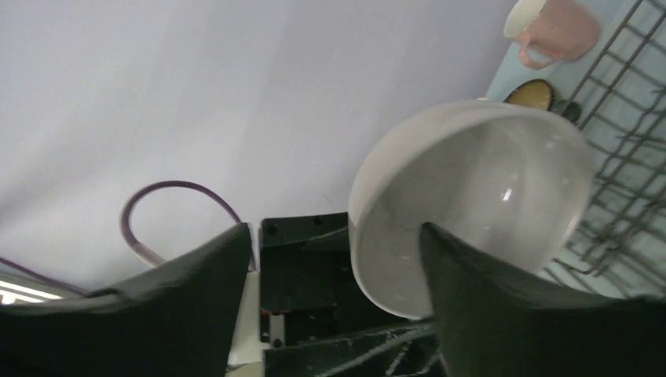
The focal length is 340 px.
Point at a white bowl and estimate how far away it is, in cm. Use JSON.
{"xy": [479, 169], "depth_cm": 16.2}
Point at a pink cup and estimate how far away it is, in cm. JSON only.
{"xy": [554, 27], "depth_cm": 47.5}
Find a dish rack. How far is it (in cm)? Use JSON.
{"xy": [609, 263], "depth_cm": 36.4}
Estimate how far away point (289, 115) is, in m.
0.723
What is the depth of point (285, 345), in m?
0.211
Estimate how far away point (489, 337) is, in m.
0.079
